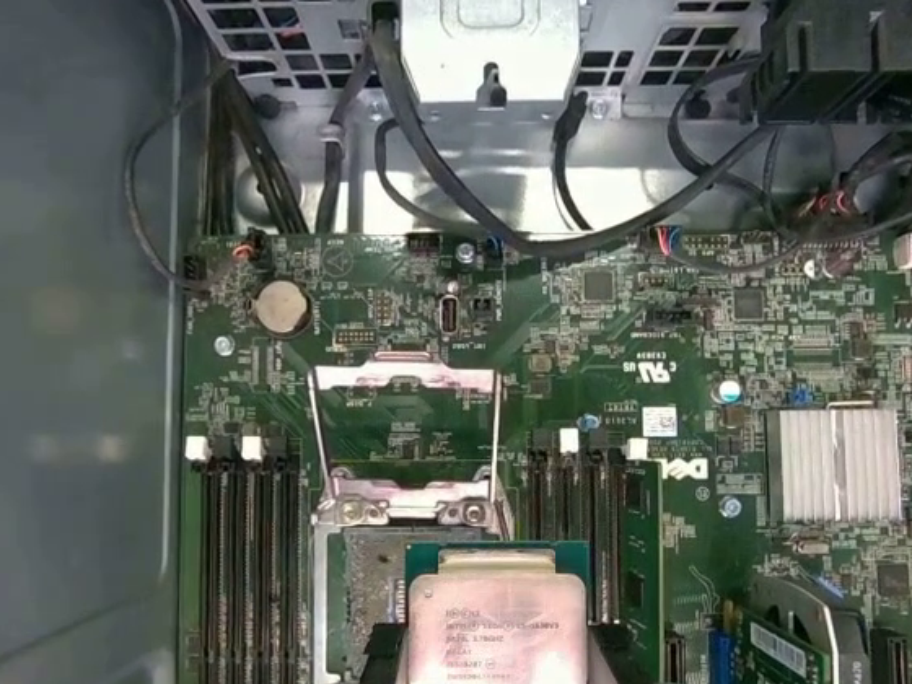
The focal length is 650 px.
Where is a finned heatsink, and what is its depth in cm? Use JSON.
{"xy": [834, 473], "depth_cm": 23.5}
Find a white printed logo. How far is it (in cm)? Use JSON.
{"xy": [679, 468], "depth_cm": 24.6}
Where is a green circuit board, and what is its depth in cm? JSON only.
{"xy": [614, 346], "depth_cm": 25.0}
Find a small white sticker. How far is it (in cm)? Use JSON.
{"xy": [657, 419], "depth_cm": 24.8}
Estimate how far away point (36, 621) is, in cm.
17.0
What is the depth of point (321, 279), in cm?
25.4
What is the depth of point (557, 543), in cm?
16.5
